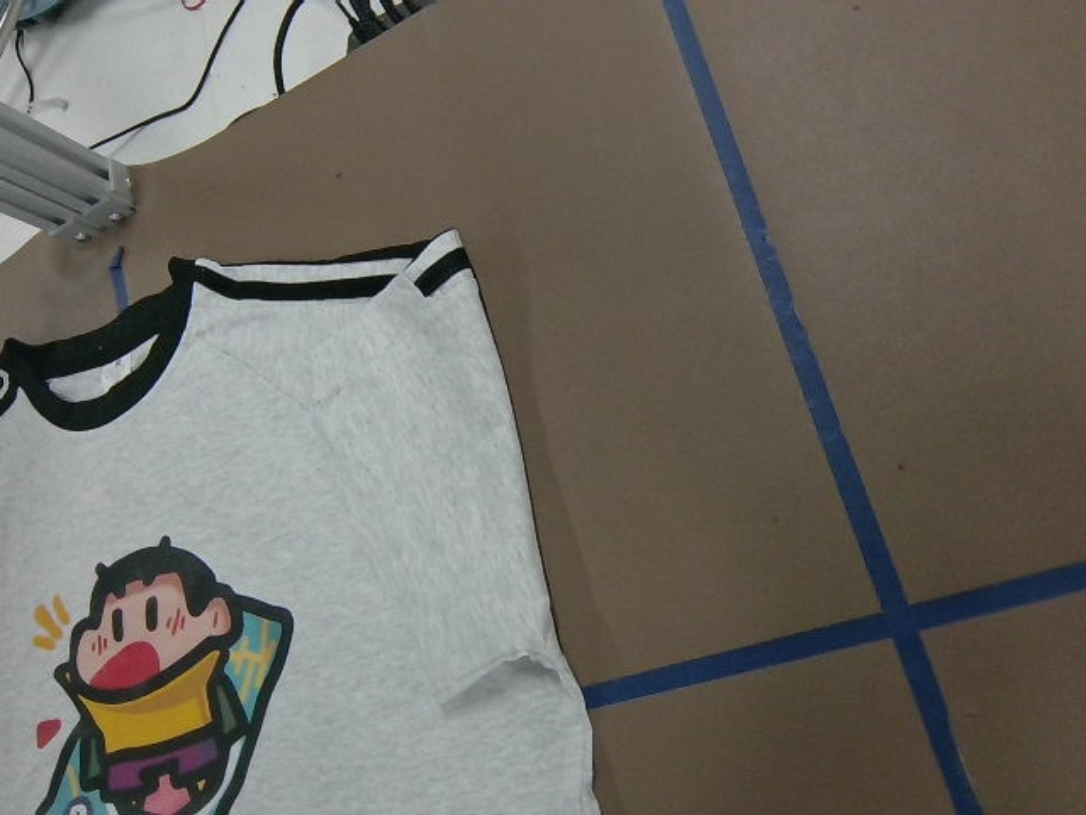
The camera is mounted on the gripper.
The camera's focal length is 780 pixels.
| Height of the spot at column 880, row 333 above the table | 0 cm |
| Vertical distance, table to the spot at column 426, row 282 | 2 cm |
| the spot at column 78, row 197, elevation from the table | 4 cm |
